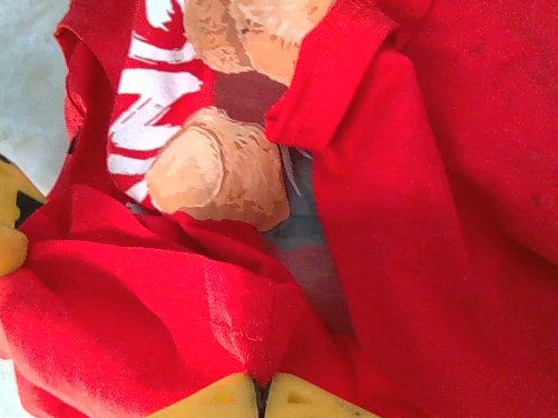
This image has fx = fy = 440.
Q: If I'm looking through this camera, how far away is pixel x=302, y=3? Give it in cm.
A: 21.1 cm.
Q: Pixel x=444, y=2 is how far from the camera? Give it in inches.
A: 6.6 in.
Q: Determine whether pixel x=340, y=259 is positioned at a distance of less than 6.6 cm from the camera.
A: No.
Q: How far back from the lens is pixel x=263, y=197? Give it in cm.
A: 17.9 cm.
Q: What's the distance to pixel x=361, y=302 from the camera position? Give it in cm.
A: 14.3 cm.
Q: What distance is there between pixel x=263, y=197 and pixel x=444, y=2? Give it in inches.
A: 3.9 in.
